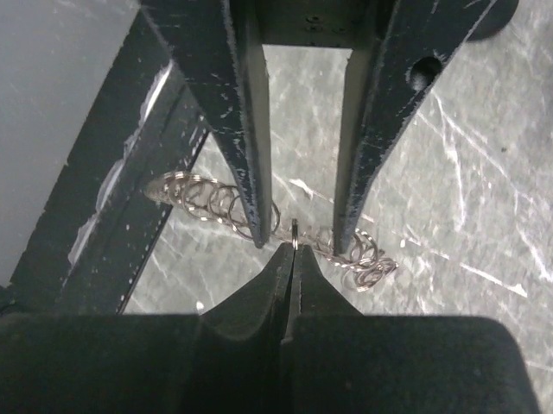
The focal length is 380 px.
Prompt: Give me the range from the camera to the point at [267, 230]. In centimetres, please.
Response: 14.1

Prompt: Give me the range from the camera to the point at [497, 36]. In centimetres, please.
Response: 42.0

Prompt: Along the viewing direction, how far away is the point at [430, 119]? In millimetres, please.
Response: 425

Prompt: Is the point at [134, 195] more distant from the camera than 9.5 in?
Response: Yep.

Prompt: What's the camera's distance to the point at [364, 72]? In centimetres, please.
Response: 9.3

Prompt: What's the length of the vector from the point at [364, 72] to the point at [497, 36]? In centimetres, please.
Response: 44.0

